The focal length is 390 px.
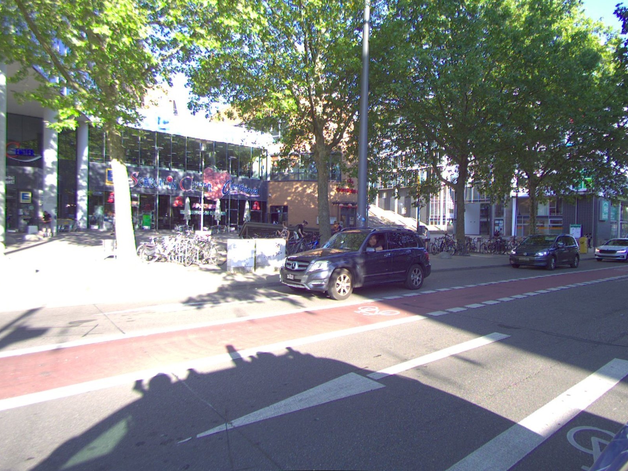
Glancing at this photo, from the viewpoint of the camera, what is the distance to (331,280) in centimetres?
858

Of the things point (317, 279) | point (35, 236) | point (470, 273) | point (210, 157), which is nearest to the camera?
point (317, 279)

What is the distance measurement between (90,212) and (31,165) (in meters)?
5.68

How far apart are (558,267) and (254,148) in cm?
1582

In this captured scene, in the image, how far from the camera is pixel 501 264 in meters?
18.6

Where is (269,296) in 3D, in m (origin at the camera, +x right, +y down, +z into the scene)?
(-1.02, 1.34, 8.99)

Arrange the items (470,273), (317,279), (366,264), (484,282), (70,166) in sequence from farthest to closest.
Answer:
1. (70,166)
2. (470,273)
3. (484,282)
4. (366,264)
5. (317,279)

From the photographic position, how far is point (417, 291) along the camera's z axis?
32.3 feet

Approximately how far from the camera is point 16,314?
22.5 feet

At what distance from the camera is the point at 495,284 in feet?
36.8

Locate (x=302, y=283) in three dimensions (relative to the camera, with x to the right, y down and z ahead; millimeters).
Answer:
(-247, 1051, 8871)

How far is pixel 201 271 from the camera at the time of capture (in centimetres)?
1197

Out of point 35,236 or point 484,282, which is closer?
point 484,282

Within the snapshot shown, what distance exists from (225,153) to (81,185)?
14.5 m

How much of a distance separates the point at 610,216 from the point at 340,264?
60.0 m

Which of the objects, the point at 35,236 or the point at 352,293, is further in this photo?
the point at 35,236

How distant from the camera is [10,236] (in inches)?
1012

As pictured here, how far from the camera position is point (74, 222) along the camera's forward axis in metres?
32.5

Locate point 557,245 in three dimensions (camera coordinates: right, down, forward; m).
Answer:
(10.97, 0.45, 17.22)

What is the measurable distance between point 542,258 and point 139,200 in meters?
34.9

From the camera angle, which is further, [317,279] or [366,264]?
[366,264]

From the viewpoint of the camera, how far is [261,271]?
12.4 m

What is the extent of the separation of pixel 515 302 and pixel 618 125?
71.9 feet
